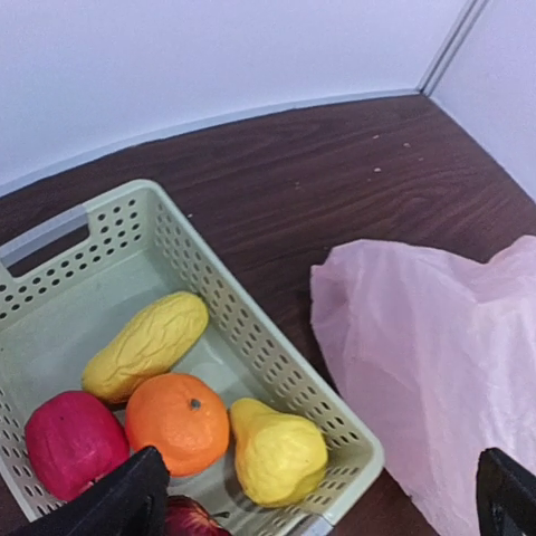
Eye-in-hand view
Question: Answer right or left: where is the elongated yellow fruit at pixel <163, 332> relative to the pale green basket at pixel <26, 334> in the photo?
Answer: right

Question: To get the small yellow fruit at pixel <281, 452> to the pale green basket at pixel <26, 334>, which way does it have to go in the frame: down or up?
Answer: up

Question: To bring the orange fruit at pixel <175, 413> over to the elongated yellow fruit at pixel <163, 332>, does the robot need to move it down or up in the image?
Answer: up

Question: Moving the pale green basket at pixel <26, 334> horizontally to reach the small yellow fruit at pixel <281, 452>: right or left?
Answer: right

